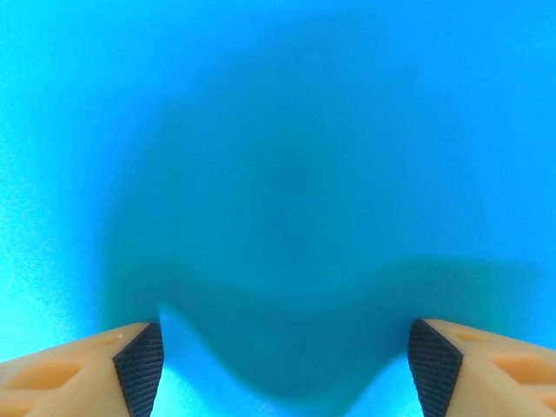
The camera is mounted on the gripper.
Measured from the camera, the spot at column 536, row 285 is 3.4 in away.
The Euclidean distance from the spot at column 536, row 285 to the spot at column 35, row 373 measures 4.6 in.
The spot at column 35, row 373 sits 2.7 in from the camera.
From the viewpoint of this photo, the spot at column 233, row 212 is 3.3 in away.
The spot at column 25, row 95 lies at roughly 3.1 in from the camera.
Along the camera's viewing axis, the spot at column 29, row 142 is 3.2 in out.
